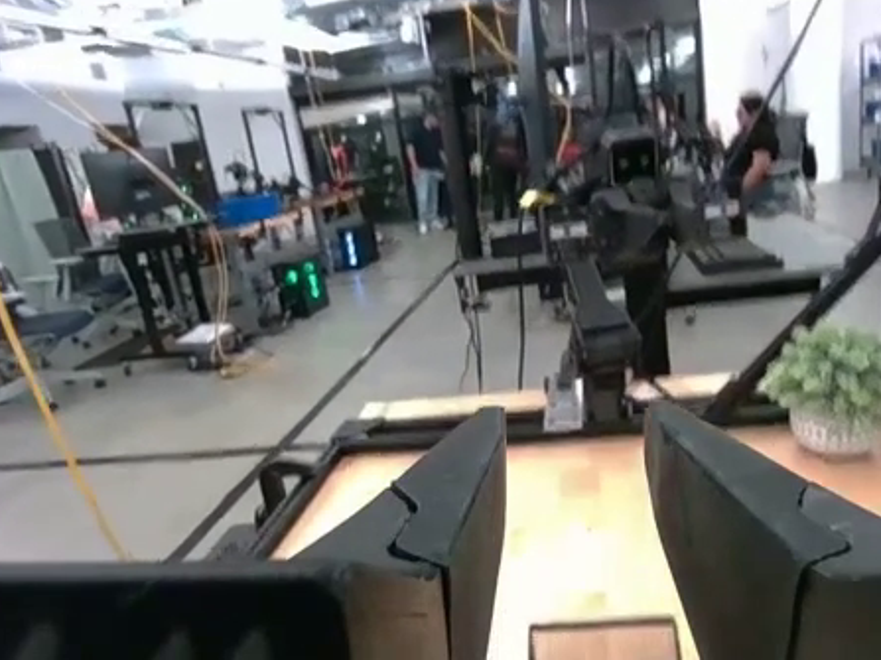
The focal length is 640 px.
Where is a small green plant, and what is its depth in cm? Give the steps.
Pixel: (842, 377)
Edge pixels: (833, 420), (855, 332)
Size in pixels = √((855 - 833)² + (420 - 332)²) = 91 px
Actual size ≈ 9.9 cm
Depth = focal length · actual size / size in pixels = 640 · 9.9 / 91 = 69.6 cm
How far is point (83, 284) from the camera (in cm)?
443.7
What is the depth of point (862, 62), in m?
5.11
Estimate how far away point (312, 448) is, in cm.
286.8
